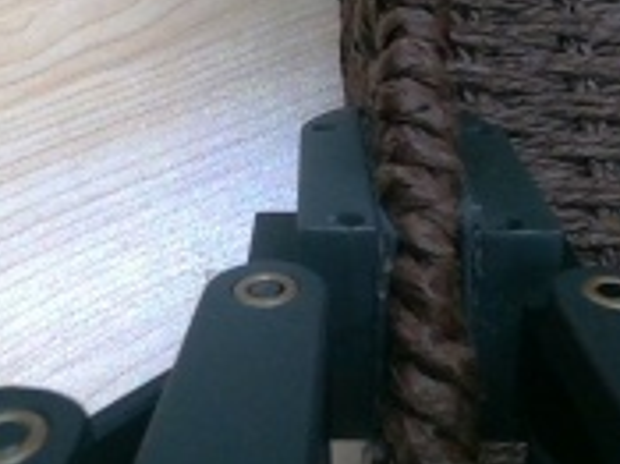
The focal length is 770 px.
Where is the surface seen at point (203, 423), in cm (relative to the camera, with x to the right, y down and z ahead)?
(-0.8, 1.5, 6.2)

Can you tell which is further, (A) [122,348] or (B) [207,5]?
(B) [207,5]

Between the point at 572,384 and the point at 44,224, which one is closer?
the point at 572,384

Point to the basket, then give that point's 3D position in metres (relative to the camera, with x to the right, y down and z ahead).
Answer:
(412, 118), at (0.013, -0.014, 0.092)

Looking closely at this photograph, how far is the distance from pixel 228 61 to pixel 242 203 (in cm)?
4.0

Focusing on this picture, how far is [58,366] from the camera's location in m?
0.189

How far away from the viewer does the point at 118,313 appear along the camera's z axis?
0.192 m

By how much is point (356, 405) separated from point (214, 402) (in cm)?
2.8

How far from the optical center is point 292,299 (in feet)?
0.254

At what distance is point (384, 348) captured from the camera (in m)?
0.086

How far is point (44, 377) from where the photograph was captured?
0.189 metres

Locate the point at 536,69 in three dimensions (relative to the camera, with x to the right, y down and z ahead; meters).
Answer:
(0.058, -0.041, 0.190)

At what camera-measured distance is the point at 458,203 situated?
88 mm

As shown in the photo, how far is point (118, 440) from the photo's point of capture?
0.236ft

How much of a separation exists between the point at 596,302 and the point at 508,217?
0.047ft

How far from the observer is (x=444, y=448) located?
0.079 meters

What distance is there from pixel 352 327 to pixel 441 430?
1.5 centimetres
